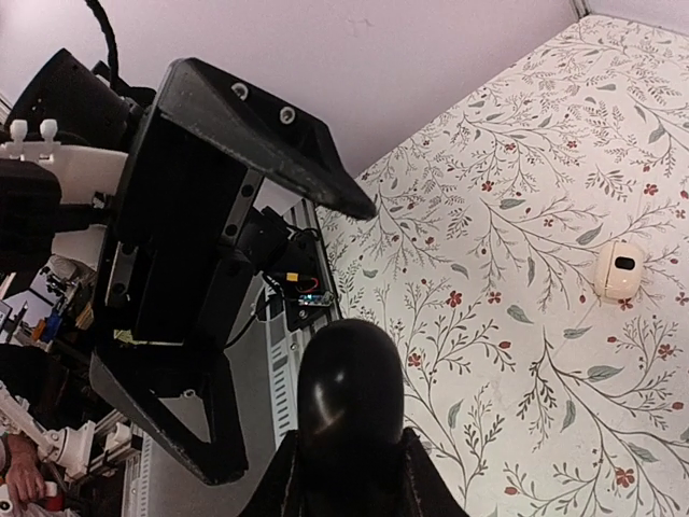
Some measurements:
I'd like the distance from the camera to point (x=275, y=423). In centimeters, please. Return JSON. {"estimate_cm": 42.3}
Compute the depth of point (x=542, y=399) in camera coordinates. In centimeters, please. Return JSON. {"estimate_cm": 26.0}
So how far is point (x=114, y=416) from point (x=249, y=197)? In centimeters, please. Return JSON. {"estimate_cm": 83.8}
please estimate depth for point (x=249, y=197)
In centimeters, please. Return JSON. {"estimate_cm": 15.5}
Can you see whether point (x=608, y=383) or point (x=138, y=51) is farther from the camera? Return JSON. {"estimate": "point (x=138, y=51)"}
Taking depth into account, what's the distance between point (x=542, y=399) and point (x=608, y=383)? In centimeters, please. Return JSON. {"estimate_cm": 5.8}
